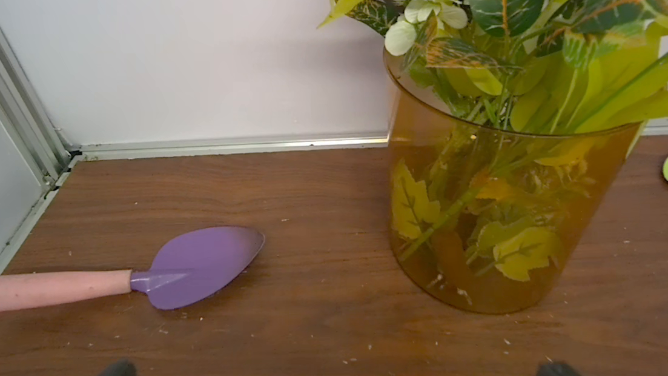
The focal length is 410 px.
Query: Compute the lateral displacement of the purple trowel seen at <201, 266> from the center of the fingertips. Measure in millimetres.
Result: left 109 millimetres
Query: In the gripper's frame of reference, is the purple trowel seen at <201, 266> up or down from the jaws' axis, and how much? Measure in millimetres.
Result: down 160 millimetres
